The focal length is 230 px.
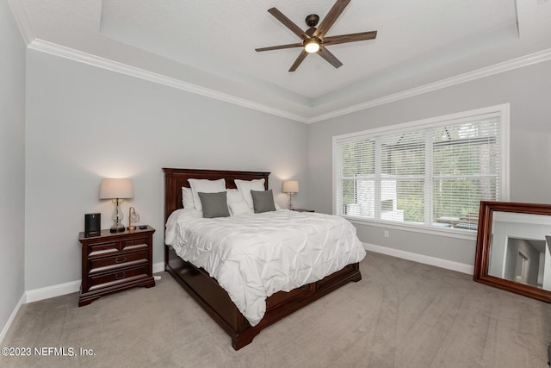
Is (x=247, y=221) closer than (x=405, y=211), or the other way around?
(x=247, y=221)

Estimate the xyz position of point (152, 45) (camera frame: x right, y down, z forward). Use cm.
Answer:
(-146, -165, 275)

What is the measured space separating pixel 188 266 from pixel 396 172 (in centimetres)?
361

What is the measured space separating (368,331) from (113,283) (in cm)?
263

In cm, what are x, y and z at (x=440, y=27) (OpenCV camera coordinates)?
(184, -175, 258)

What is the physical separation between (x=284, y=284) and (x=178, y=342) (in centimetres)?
94

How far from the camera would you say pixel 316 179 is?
532cm

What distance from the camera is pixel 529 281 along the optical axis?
2.56 meters

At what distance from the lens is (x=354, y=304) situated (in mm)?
2387

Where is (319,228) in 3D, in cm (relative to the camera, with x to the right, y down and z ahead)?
(48, 48, 250)

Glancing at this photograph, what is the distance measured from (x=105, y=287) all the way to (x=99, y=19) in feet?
8.88

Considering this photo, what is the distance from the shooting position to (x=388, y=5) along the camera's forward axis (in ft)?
7.41

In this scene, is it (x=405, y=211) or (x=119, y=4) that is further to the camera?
(x=405, y=211)

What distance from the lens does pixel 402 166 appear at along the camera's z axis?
399 centimetres

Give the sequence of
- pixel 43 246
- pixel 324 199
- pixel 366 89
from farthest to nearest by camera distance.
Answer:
pixel 324 199
pixel 366 89
pixel 43 246

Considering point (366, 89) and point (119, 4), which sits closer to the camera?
point (119, 4)

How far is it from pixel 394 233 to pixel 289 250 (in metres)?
2.73

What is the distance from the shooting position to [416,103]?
147 inches

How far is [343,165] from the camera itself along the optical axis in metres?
4.88

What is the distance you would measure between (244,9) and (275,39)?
1.83ft

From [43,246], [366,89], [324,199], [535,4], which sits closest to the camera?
[535,4]

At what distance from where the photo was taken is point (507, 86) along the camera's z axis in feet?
9.71

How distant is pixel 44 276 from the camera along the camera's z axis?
8.28ft
